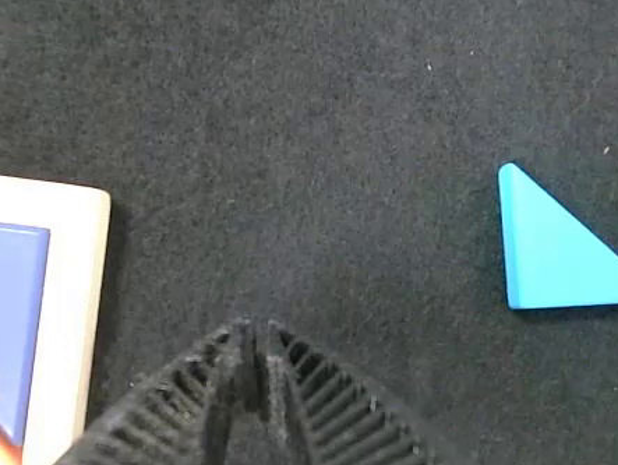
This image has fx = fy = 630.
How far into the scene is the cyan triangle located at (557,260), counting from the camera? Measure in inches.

5.8 in, roughly.

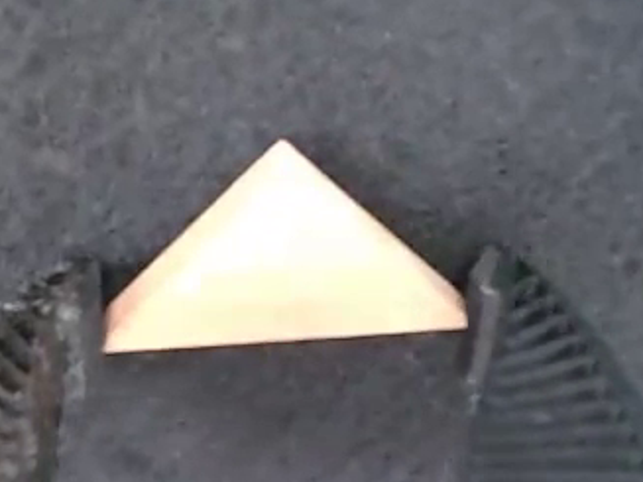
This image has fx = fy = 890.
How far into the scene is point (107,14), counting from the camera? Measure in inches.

3.8 in, roughly.

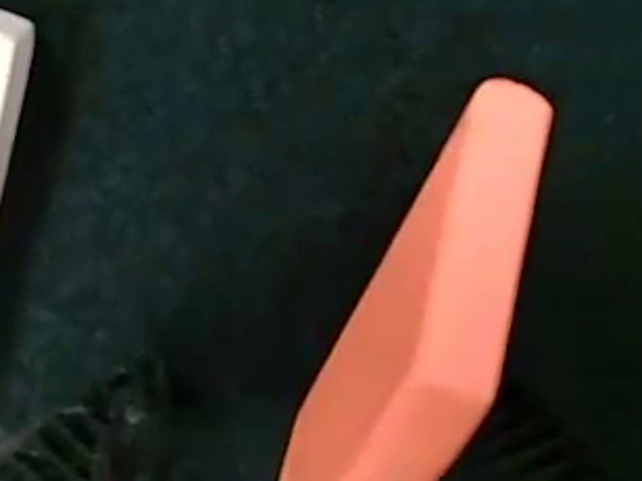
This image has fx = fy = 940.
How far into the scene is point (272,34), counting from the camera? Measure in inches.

4.0 in, roughly.

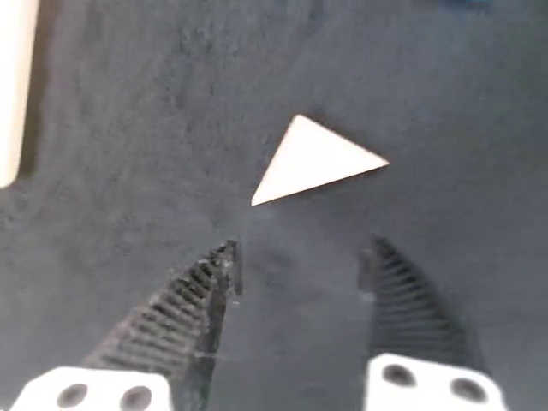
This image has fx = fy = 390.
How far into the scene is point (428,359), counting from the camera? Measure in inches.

3.2 in, roughly.

